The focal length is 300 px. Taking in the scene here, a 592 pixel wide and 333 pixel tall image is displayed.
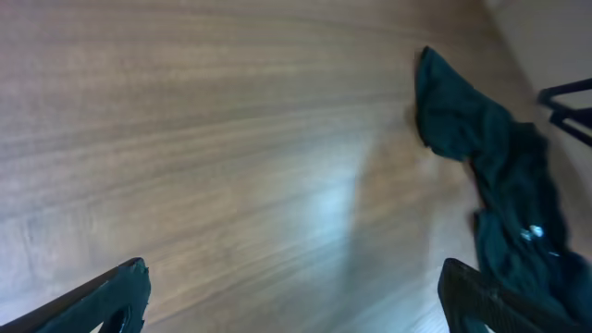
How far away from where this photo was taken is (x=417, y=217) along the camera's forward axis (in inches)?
15.55

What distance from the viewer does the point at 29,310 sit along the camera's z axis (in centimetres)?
20.1

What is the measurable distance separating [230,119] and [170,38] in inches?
4.21

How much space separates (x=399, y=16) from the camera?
0.537 m

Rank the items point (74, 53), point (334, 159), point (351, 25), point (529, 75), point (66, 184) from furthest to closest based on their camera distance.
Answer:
point (529, 75)
point (351, 25)
point (334, 159)
point (74, 53)
point (66, 184)

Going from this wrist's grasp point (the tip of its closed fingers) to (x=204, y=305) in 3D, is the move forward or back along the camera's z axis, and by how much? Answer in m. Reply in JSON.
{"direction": "forward", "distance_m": 0.154}

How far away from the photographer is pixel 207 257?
262 mm

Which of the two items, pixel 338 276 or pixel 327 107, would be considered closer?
pixel 338 276

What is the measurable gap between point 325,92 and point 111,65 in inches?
9.39

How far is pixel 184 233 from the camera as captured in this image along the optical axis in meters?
0.260

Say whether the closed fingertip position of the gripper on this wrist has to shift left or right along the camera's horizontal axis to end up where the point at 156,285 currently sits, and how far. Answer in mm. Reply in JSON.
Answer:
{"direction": "left", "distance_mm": 111}

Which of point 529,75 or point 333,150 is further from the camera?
point 529,75

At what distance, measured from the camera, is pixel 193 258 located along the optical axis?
0.843 ft

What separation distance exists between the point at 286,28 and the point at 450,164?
319mm

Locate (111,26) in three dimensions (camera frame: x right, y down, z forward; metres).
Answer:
(-0.180, -0.137, 0.289)

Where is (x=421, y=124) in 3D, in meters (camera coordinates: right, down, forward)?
(0.188, -0.064, 0.450)

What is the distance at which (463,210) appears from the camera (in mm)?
445

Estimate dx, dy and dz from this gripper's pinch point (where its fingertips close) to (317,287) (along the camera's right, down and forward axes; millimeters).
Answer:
(22, 86, 204)

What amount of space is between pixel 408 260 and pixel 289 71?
27.4cm

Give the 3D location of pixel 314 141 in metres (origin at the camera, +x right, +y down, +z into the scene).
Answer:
(0.021, -0.031, 0.357)

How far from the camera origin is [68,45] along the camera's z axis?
266mm

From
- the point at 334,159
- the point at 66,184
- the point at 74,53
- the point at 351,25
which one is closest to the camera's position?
the point at 66,184

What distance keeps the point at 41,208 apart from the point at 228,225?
5.59 inches

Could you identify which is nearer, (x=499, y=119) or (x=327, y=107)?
(x=327, y=107)

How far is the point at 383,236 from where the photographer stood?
0.359 metres

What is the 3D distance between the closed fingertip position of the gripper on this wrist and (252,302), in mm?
197

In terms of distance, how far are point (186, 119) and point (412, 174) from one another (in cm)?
30.1
